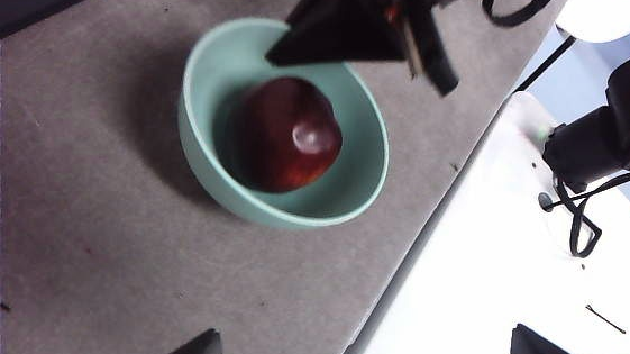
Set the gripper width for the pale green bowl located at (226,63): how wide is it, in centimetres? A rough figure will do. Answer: It's about 12 centimetres across.
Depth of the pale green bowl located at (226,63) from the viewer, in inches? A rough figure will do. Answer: It's roughly 12 inches from the lens.
